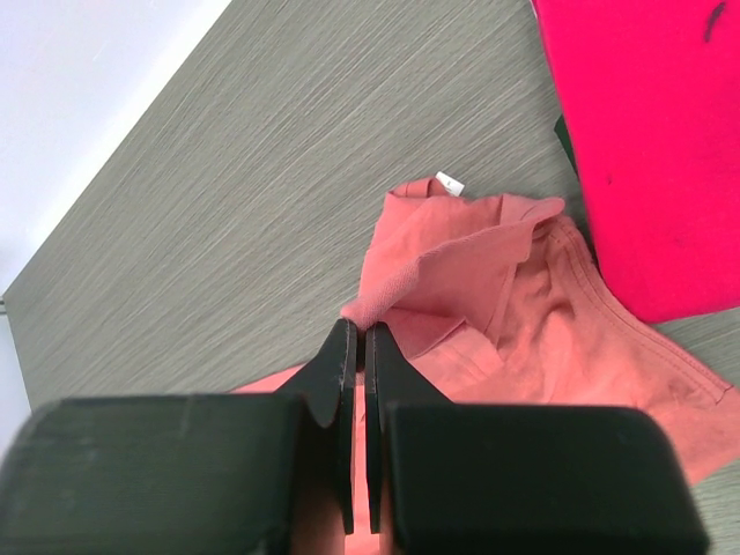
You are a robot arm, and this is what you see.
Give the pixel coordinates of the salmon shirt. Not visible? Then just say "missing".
520,311

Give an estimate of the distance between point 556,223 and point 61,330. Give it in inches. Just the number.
28.4

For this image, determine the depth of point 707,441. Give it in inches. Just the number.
10.3

